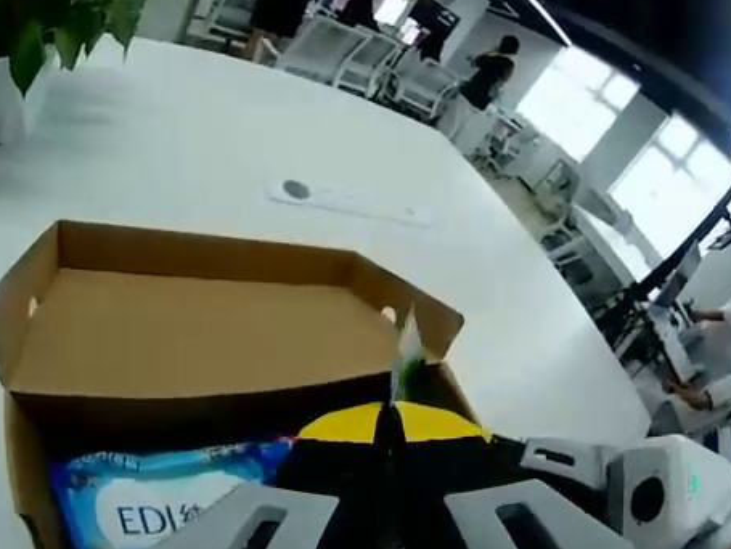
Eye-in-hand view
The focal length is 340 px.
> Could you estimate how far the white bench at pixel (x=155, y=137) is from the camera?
around 38.8 cm
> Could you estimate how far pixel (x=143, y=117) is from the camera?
around 40.0 cm
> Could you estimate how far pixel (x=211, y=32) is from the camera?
around 211.0 cm
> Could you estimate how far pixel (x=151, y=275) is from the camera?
around 25.0 cm
